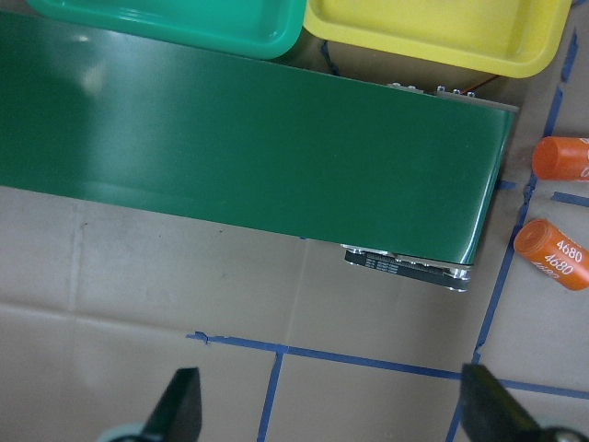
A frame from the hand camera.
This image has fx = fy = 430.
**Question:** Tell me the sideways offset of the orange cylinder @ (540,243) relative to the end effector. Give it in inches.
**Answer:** right by 9.7 in

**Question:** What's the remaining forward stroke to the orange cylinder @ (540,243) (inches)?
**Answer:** 11.5 in

